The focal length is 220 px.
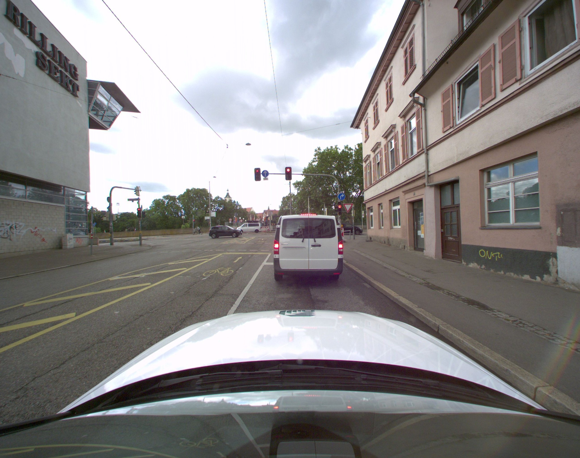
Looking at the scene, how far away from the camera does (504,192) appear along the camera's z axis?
6200 mm

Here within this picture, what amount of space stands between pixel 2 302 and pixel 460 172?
1295cm

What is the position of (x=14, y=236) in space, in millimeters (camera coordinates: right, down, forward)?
(-16954, 525, 13176)

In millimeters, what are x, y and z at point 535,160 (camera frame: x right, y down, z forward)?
(5787, -1585, 5212)

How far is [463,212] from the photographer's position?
7.50 meters

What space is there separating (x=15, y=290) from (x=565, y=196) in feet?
43.6

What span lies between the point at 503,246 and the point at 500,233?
0.39 m

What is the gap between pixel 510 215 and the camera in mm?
6048

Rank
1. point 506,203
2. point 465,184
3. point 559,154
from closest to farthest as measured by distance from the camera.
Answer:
1. point 559,154
2. point 506,203
3. point 465,184

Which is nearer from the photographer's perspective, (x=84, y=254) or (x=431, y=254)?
(x=431, y=254)

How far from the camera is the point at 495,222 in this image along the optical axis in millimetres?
6499

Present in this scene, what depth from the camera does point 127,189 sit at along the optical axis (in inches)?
964

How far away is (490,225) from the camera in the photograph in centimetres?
667

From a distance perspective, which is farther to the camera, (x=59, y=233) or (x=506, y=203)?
(x=59, y=233)

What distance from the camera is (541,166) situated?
202 inches

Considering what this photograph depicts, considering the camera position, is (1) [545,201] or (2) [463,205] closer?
(1) [545,201]

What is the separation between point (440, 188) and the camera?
29.5 ft

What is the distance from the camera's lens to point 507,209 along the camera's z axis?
6130 mm

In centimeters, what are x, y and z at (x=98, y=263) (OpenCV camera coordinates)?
(-924, 168, 1025)

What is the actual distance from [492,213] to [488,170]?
1331mm

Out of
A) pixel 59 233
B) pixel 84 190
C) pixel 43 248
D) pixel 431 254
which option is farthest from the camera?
pixel 84 190

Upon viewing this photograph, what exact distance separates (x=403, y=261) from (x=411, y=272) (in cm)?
209

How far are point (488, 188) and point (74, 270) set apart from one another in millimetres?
15374
